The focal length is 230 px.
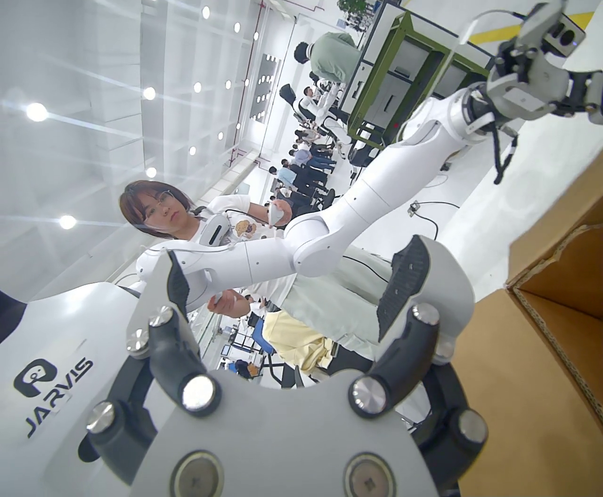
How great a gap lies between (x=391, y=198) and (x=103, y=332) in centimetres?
43.4

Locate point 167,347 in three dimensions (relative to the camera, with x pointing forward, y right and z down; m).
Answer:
(0.070, -0.041, 0.034)

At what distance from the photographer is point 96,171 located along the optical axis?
3.64 meters

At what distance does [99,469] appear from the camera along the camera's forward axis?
0.574 feet

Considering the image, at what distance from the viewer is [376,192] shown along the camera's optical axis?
379 mm

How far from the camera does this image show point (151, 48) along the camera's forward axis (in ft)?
11.36

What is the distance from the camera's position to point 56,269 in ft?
10.30

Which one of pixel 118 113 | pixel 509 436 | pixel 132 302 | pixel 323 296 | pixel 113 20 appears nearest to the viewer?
pixel 509 436

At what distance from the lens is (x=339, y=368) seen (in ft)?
3.62

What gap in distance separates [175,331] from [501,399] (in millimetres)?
274

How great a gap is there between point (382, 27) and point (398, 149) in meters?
1.45

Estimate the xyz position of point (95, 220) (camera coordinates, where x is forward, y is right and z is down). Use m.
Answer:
(3.875, -3.558, -0.368)

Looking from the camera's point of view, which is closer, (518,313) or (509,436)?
(509,436)

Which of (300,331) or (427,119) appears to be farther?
(300,331)

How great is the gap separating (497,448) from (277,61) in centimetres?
713.2

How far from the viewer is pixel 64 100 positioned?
2848 millimetres

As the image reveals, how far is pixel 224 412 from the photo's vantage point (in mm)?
52

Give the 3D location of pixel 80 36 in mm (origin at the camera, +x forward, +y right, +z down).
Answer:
(2637, -2882, -2759)

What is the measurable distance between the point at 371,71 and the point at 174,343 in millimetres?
1733

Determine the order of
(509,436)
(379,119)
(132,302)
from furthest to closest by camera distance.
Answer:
(379,119) > (132,302) > (509,436)

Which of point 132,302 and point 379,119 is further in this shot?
point 379,119

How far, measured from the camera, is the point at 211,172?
5977 millimetres

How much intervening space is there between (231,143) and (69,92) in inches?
151.93
